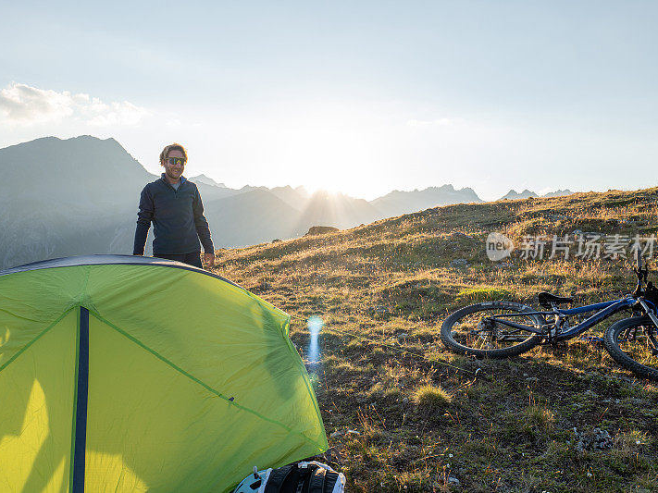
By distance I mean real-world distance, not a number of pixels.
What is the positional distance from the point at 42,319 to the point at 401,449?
4069 mm

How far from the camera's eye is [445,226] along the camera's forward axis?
26428 mm

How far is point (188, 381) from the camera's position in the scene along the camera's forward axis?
392cm

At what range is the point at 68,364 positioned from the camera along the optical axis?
3522 mm

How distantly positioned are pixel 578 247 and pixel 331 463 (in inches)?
597

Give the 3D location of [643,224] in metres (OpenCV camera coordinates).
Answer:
(14.46, -1.01, 17.86)

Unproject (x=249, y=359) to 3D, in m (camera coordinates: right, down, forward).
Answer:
(-0.95, 1.34, 4.50)

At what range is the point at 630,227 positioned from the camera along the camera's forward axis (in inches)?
698

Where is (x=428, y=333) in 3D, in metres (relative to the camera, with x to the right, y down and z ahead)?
(2.12, 1.85, 8.15)

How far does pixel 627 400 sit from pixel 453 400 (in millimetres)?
2169

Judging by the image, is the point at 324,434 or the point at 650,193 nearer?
the point at 324,434

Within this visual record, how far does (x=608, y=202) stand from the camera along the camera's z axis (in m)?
24.8

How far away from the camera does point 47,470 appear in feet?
10.2

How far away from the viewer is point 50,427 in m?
3.25

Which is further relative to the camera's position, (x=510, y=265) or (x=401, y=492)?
(x=510, y=265)

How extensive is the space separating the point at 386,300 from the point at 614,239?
37.0 ft

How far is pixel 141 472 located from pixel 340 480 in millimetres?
1770

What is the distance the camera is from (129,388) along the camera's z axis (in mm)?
3646

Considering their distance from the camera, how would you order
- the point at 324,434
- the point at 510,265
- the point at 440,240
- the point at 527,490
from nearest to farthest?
1. the point at 527,490
2. the point at 324,434
3. the point at 510,265
4. the point at 440,240

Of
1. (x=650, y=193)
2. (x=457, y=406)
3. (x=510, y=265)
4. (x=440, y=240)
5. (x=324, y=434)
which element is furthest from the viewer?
(x=650, y=193)

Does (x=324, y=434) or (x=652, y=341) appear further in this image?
(x=652, y=341)

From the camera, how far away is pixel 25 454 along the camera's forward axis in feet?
10.3

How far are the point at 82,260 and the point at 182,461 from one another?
2.85 m
